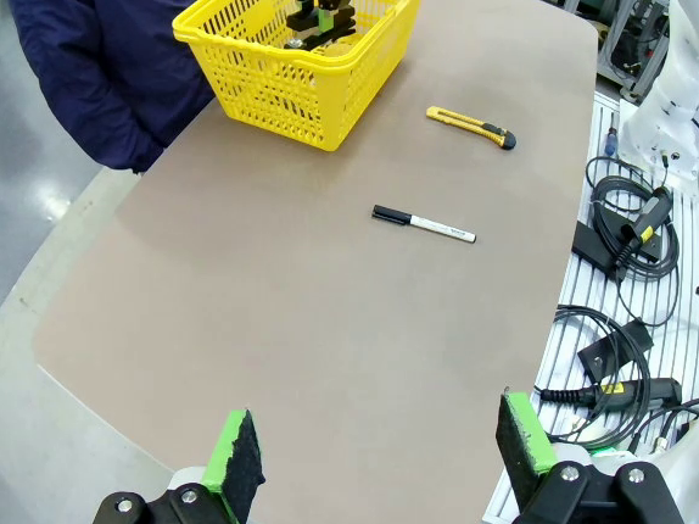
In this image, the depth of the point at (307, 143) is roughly 0.623m.
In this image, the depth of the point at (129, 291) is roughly 0.512m.
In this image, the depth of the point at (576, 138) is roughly 0.655m.
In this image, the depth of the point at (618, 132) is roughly 0.870m.
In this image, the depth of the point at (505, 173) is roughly 0.610m.
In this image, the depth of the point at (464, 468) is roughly 0.424m.
